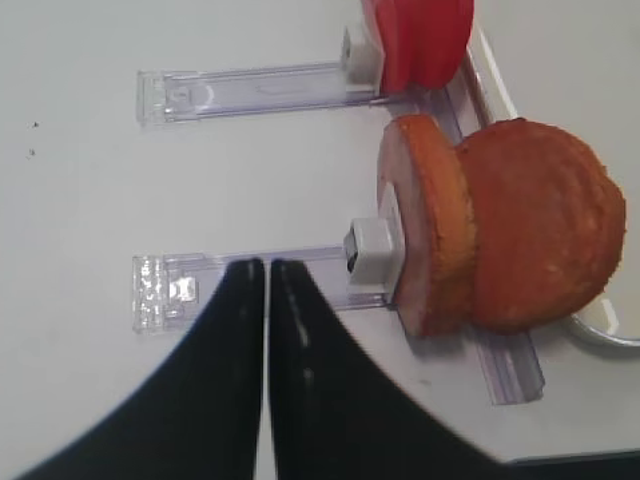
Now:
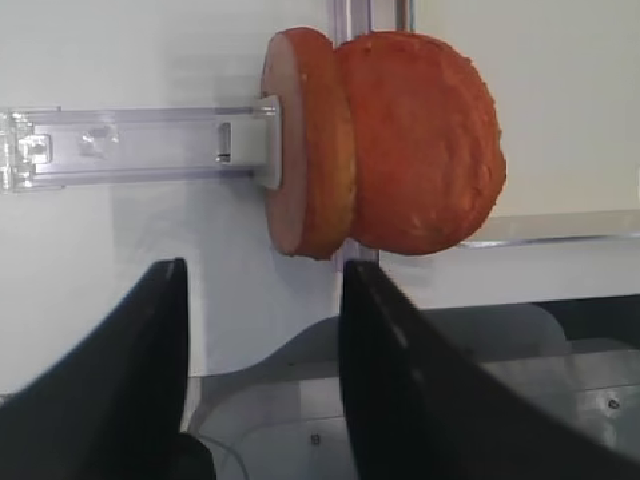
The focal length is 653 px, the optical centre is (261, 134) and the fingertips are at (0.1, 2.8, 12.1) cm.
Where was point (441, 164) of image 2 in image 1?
[557, 202]
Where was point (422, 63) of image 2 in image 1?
[514, 134]
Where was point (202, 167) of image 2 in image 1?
[334, 297]
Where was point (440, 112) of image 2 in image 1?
[540, 161]
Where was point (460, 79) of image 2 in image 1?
[548, 130]
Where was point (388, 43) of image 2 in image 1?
[480, 135]
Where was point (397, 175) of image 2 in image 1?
[520, 234]
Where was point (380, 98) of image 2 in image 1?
[486, 178]
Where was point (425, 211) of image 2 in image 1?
[557, 253]
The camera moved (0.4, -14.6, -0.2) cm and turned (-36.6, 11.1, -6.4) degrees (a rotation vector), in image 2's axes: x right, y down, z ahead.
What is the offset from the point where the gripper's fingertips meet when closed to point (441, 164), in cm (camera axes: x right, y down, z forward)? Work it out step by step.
In image 1: (557, 202)
Lens distortion: small
With the camera's turn undone = (557, 202) rotated by (36.6, -11.1, 6.4) degrees = (455, -211)
Disparity in y = -211 − 164 = -375 px
Pixels from centre = -211 − 134 = -345 px
Depth = (focal length × move down − pixels from centre × move ahead) ÷ disparity = (653 × (-14.6) − (-345) × (-0.2)) ÷ (-375) = (-9533.8 − 69) ÷ (-375) = -9602.8 ÷ (-375) = 25.6 cm
Right of the camera = (x − centre x) × depth ÷ focal length = (441 − 261) × 25.6 ÷ 653 = 7.1 cm
Down from the camera = (y − centre y) × depth ÷ focal length = (164 − 134) × 25.6 ÷ 653 = 1.2 cm
Offset = (right, down, depth) − fingertips = (7.1, 1.2, 25.6) − (0.1, 2.8, 12.1) = (7.0, -1.6, 13.5) cm
Is that point where the fingertips would close? no
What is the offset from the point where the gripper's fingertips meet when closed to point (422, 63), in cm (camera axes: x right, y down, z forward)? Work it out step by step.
In image 1: (514, 134)
Lens distortion: small
With the camera's turn undone = (514, 134) rotated by (36.6, -11.1, 6.4) degrees = (436, -306)
Disparity in y = -306 − 63 = -369 px
Pixels from centre = -306 − 134 = -440 px
Depth = (focal length × move down − pixels from centre × move ahead) ÷ disparity = (653 × (-14.6) − (-440) × (-0.2)) ÷ (-369) = (-9533.8 − 88) ÷ (-369) = -9621.8 ÷ (-369) = 26.1 cm
Right of the camera = (x − centre x) × depth ÷ focal length = (422 − 261) × 26.1 ÷ 653 = 6.4 cm
Down from the camera = (y − centre y) × depth ÷ focal length = (63 − 134) × 26.1 ÷ 653 = -2.8 cm
Offset = (right, down, depth) − fingertips = (6.4, -2.8, 26.1) − (0.1, 2.8, 12.1) = (6.3, -5.6, 14.0) cm
Is that point where the fingertips would close? no
